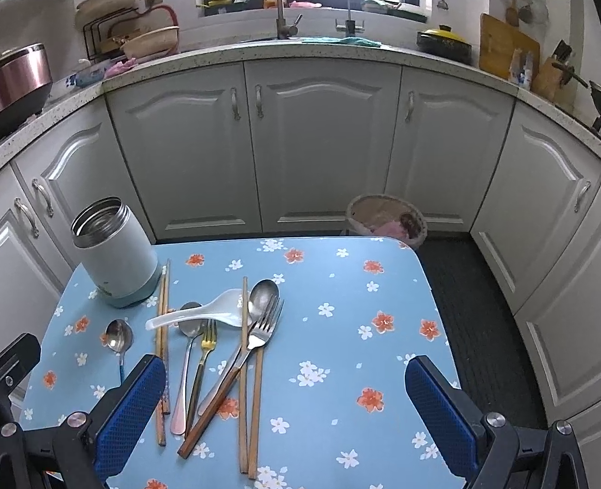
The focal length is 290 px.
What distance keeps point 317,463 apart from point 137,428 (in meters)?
0.218

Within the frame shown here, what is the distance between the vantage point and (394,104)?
78.3cm

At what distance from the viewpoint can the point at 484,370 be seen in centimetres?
73.9

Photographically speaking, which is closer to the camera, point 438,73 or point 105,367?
point 105,367

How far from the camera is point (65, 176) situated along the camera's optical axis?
1.753ft

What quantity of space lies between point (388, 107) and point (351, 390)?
2.664 ft

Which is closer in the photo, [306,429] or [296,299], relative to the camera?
[306,429]

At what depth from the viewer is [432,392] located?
0.082 m

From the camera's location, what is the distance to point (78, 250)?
274mm

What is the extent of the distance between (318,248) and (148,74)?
28.14 inches

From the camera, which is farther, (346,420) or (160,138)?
(160,138)

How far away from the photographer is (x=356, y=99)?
774 millimetres

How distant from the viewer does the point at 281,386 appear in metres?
0.274

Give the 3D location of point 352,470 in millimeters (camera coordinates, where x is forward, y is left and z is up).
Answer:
(207, -55, -213)

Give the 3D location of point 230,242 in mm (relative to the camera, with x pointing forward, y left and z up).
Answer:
(439, 110, 5)

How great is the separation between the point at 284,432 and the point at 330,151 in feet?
2.731

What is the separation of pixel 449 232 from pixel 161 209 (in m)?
1.213

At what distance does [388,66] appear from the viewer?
2.277ft

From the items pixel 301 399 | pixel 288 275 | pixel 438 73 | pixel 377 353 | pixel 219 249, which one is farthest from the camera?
pixel 438 73

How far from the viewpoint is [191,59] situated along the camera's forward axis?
24.78 inches

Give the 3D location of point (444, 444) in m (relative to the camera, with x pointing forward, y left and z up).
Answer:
(0.067, -0.049, -0.063)

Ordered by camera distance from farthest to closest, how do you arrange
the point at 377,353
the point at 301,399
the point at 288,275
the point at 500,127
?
the point at 500,127
the point at 288,275
the point at 377,353
the point at 301,399

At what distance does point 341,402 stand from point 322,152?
78.9cm
